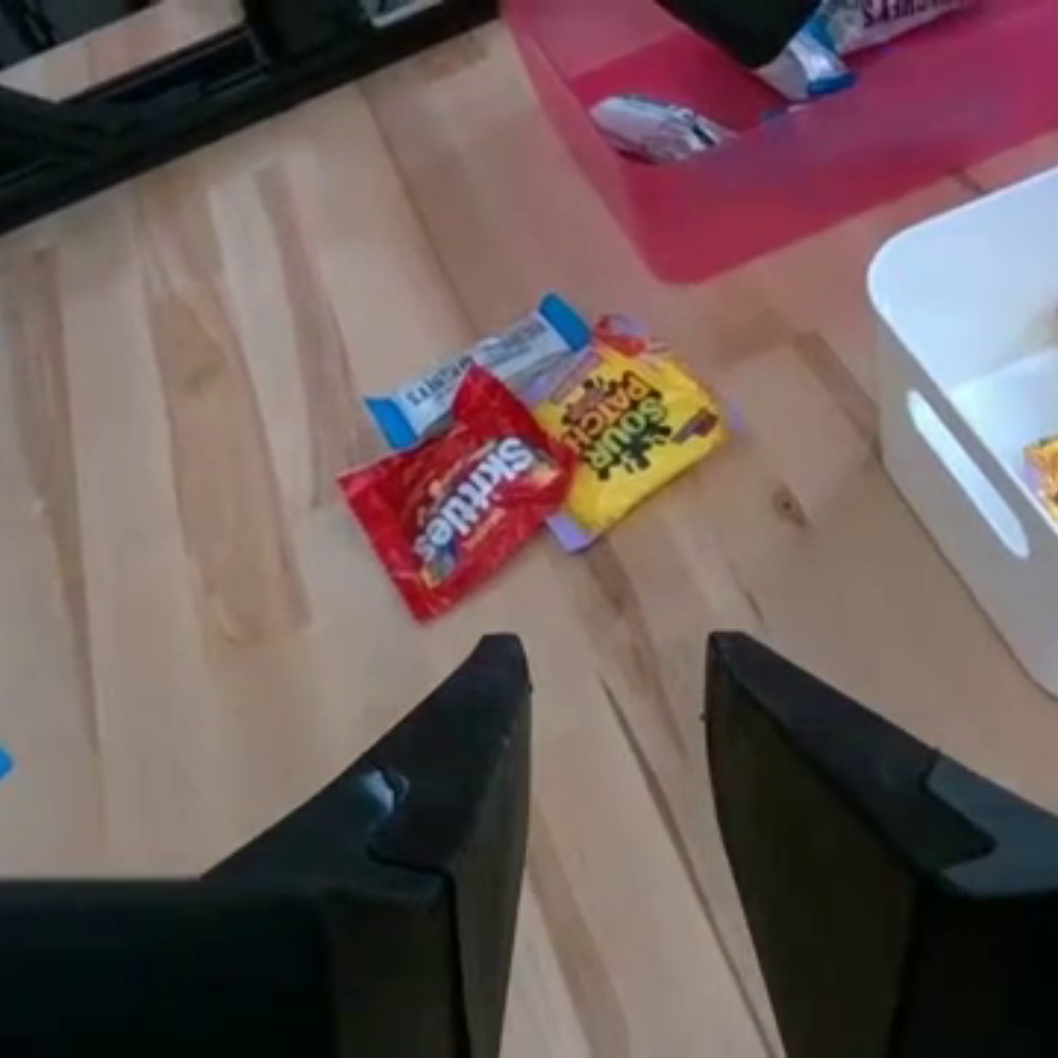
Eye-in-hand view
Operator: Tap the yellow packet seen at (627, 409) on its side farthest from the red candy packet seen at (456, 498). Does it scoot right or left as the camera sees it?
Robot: left
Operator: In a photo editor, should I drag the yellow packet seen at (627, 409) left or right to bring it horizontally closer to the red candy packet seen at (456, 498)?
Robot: left
